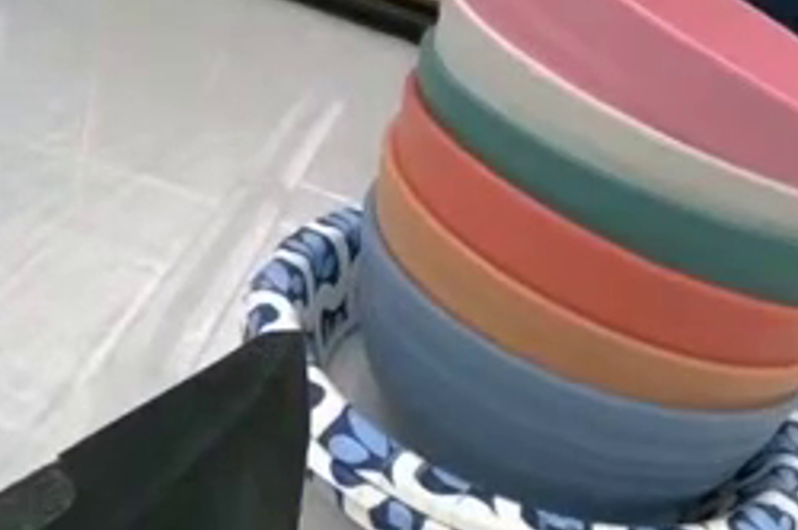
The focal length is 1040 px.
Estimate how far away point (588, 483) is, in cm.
28.2
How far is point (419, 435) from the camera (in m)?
0.296
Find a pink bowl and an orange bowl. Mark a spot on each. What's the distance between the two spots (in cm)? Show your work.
Pink bowl: pixel (636, 30), depth ≈ 23.6 cm
Orange bowl: pixel (496, 304), depth ≈ 27.2 cm
Gap in the image plane ≈ 7.3 cm
Depth gap = 27.2 - 23.6 = 3.6 cm
Straight-line distance = √(gap in the image plane² + depth gap²) = √(7.3² + 3.6²) = 8.1 cm
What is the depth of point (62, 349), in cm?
35.4
